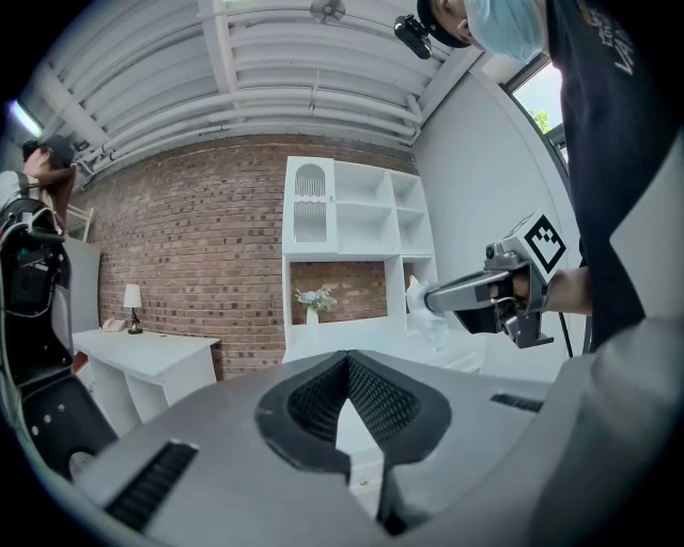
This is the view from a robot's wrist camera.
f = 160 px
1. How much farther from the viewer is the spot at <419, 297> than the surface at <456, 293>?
approx. 30 millimetres
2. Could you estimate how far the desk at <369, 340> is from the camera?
approx. 920 millimetres
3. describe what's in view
A fisheye view past gripper jaws of a room with a brick wall and white furniture, with a masked person on the right holding a gripper device and another person at the left edge.
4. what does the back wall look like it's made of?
Reddish-brown brick
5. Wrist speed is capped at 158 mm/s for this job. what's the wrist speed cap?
158 mm/s
